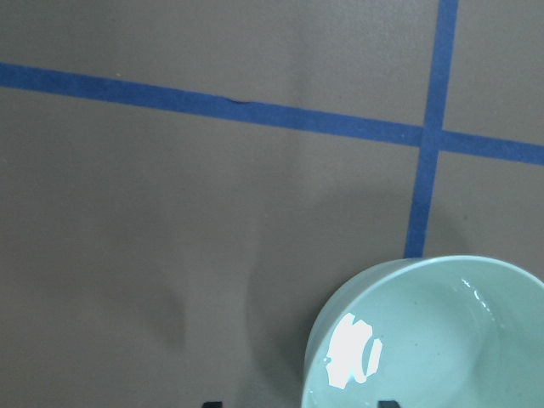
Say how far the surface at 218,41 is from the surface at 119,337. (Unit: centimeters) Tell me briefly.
14.0 centimeters
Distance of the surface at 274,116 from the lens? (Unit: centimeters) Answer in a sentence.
That's 17.9 centimeters.
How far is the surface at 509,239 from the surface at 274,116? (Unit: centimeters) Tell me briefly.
~13.3 centimeters
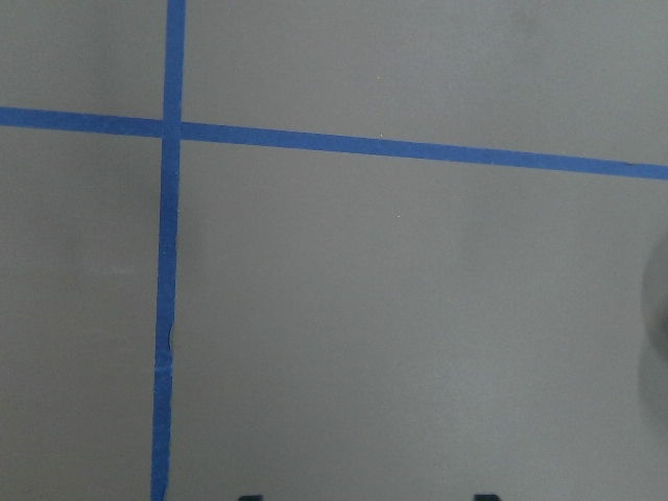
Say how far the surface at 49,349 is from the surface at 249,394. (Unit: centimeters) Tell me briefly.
11.2 centimeters
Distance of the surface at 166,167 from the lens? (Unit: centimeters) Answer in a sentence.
That's 27.1 centimeters.
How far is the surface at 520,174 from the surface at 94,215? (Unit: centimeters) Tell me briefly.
~26.1 centimeters
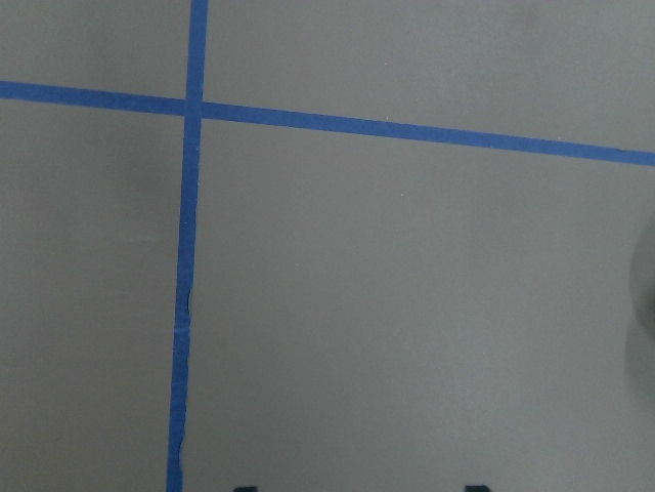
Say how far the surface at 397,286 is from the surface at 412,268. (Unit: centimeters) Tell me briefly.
1.6 centimeters
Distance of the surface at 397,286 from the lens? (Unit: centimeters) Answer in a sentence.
That's 32.0 centimeters.
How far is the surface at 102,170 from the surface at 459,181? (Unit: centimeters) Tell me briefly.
~22.7 centimeters
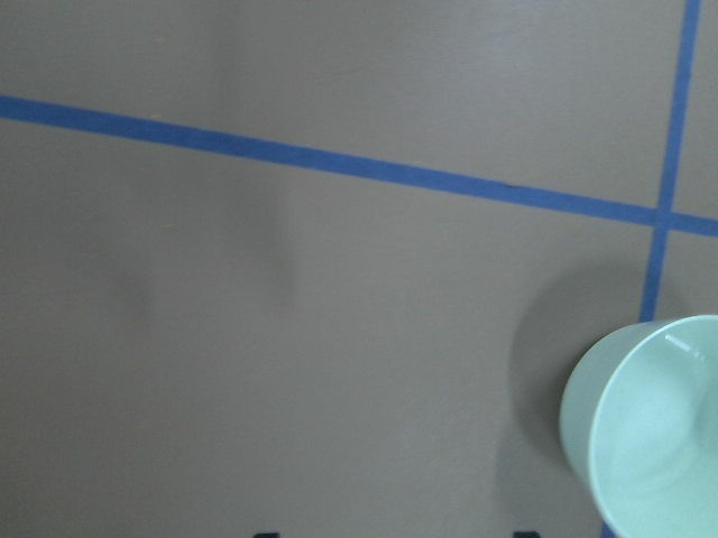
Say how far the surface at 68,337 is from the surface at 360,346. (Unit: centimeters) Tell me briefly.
13.8 centimeters
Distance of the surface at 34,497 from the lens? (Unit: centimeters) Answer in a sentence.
That's 24.2 centimeters.
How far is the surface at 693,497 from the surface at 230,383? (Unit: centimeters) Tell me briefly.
~25.4 centimeters
